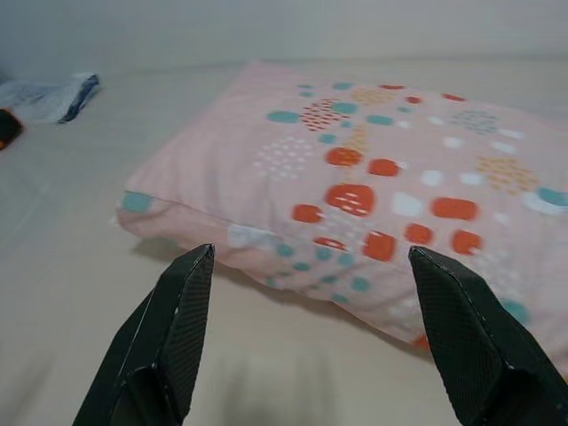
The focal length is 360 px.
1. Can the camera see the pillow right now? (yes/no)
yes
